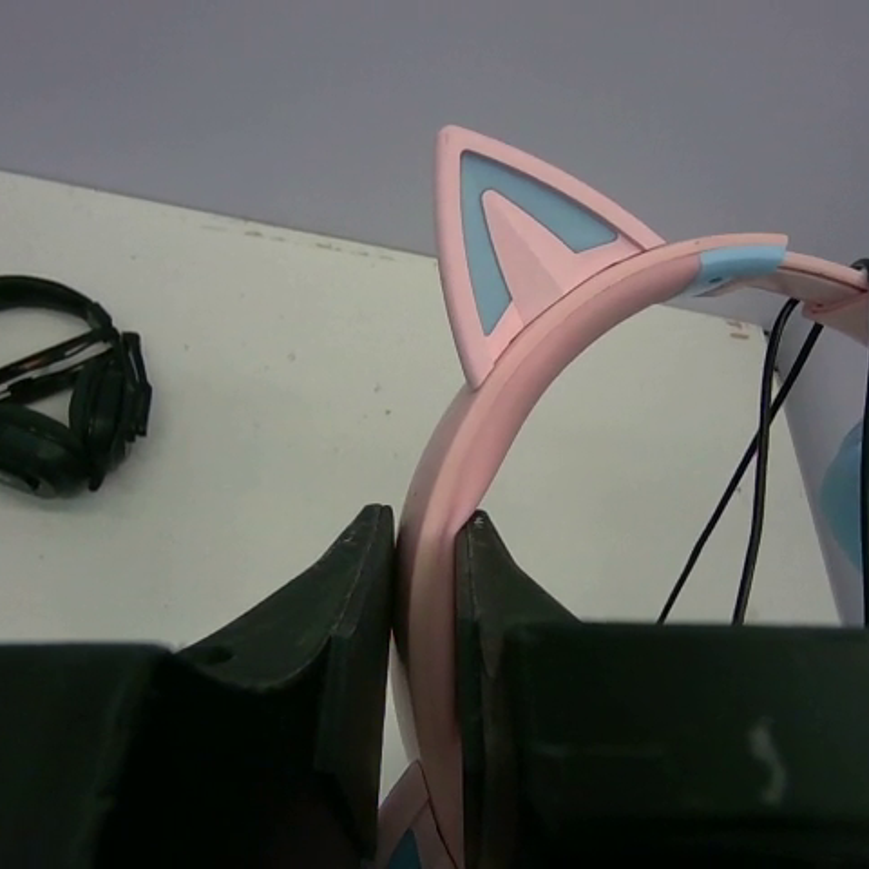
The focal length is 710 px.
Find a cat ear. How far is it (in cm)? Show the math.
Position in the image: (525, 234)
Endpoints: (438, 147), (556, 299)
Apparent span = √((556 - 438)² + (299 - 147)²) = 192 px
True span ≈ 4.0 cm
Distance from the camera = focal length × true span / apparent span = 710 × 4.0 / 192 = 14.8 cm
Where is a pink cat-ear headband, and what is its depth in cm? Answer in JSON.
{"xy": [545, 263], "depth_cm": 14.2}
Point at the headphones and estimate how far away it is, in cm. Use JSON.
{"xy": [46, 457], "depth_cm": 51.4}
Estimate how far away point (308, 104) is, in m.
0.623
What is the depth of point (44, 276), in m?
0.636
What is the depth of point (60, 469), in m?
0.521
